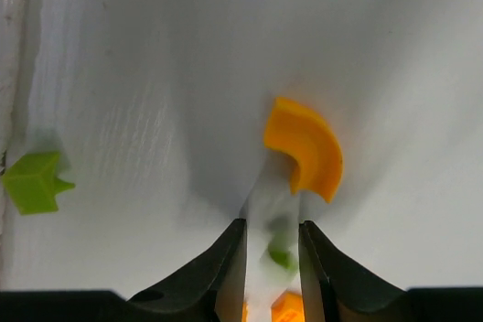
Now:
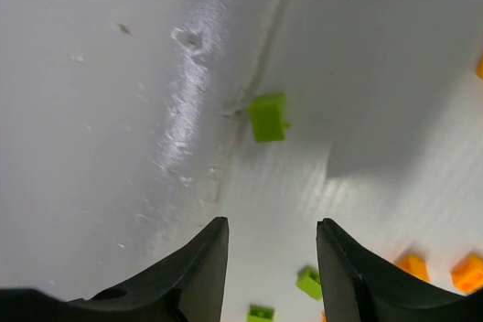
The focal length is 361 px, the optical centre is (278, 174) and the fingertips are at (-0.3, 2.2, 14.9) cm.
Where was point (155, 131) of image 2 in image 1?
out of view
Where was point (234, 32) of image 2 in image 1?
out of view
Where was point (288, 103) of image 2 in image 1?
[65, 163]
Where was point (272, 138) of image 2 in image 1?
[40, 209]
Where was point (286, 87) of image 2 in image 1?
[62, 142]
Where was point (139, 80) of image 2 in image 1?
out of view
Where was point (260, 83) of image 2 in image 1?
[23, 141]
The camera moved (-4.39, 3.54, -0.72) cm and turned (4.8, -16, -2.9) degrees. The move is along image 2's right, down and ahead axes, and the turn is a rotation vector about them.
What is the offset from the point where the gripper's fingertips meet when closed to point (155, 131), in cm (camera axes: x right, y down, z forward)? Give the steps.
Same point in image 1: out of view, so can't triangulate
Depth ~ 16.4 cm
Right of the camera = (x - centre x) * depth / focal length = (155 - 278) * 16.4 / 361 = -5.6 cm
Down from the camera = (y - centre y) * depth / focal length = (131 - 174) * 16.4 / 361 = -2.0 cm
From the fingertips = (right, down, depth) - fingertips = (-5.6, -2.0, 16.4) - (-0.3, 2.2, 14.9) = (-5.3, -4.2, 1.5) cm
Between the fingers? no
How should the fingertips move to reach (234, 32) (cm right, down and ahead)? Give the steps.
Same point in image 1: out of view, so can't triangulate
Depth ~ 13.8 cm
Right of the camera = (x - centre x) * depth / focal length = (234 - 278) * 13.8 / 361 = -1.7 cm
Down from the camera = (y - centre y) * depth / focal length = (32 - 174) * 13.8 / 361 = -5.4 cm
From the fingertips = (right, down, depth) - fingertips = (-1.7, -5.4, 13.8) - (-0.3, 2.2, 14.9) = (-1.4, -7.6, -1.1) cm
Between the fingers? no
